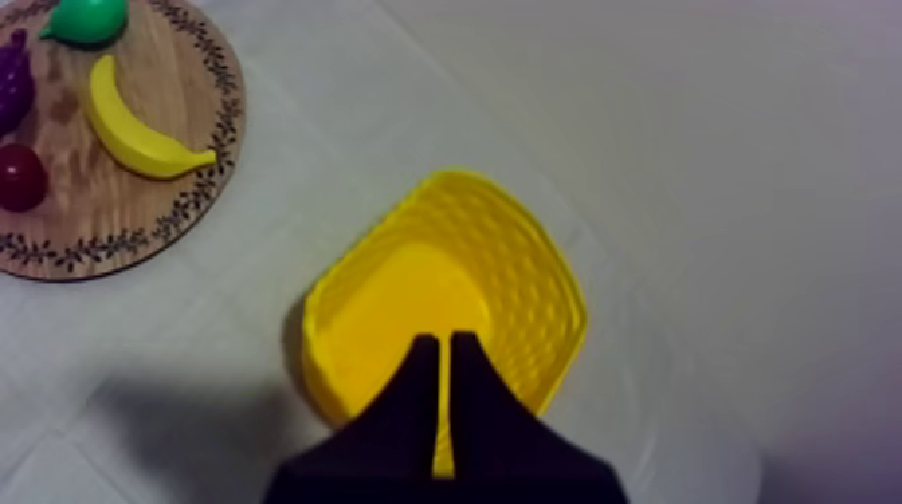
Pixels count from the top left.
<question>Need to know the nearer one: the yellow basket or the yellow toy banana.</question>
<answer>yellow toy banana</answer>
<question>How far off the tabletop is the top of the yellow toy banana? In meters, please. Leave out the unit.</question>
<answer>0.037</answer>
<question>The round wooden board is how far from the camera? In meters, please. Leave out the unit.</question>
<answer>0.390</answer>
